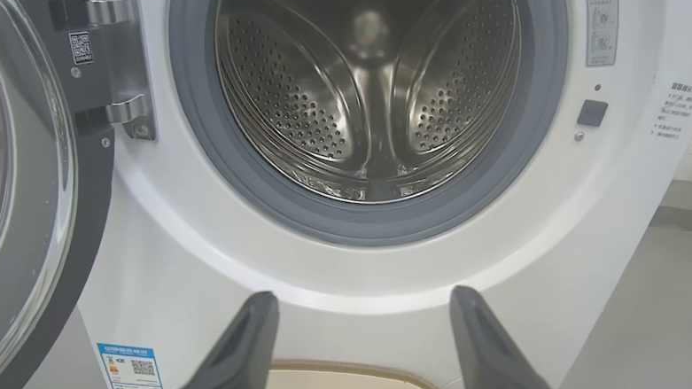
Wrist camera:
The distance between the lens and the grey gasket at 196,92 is 38.5 centimetres.
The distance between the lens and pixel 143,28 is 35.6 centimetres.
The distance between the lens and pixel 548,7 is 33.8 centimetres.
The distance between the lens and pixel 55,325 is 33.8 centimetres.
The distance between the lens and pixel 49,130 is 29.1 centimetres.
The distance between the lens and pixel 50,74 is 28.1 centimetres.
